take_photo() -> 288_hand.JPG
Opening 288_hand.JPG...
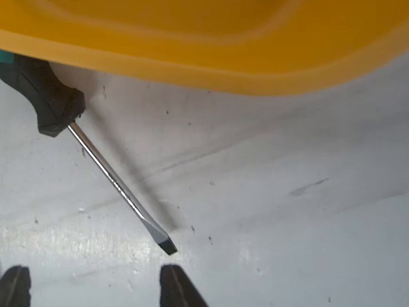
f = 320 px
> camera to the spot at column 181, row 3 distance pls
roughly 0.143 m
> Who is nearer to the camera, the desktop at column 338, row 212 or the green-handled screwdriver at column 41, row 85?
the green-handled screwdriver
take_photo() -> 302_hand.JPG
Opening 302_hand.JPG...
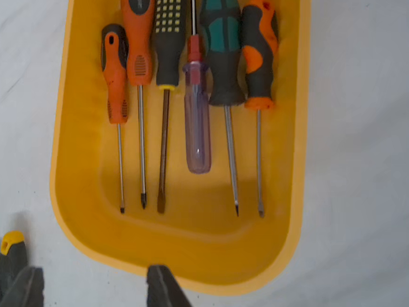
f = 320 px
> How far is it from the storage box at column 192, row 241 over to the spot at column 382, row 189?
roughly 0.131 m
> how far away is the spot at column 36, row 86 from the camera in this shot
roughly 0.294 m
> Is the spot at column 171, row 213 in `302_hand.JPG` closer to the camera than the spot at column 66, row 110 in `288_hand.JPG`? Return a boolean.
false
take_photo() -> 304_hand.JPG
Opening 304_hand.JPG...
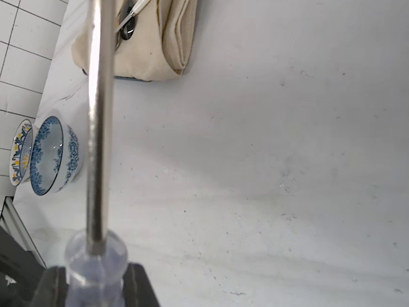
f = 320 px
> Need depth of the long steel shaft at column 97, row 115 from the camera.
roughly 0.065 m
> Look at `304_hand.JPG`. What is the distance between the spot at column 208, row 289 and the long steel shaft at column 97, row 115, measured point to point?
roughly 0.275 m
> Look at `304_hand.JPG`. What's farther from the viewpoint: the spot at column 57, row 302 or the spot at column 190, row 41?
the spot at column 190, row 41
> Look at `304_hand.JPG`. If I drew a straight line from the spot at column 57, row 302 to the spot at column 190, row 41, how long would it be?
roughly 0.324 m
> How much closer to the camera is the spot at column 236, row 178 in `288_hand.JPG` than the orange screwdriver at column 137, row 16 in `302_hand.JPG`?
0.084 m
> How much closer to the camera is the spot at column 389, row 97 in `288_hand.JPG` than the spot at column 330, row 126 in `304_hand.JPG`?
0.105 m
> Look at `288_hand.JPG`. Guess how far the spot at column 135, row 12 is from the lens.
roughly 0.141 m
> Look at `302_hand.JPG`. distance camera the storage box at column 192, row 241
roughly 0.271 m
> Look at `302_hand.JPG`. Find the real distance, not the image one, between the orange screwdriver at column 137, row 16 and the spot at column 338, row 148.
roughly 0.174 m
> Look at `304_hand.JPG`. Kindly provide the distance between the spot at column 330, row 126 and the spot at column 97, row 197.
roughly 0.227 m
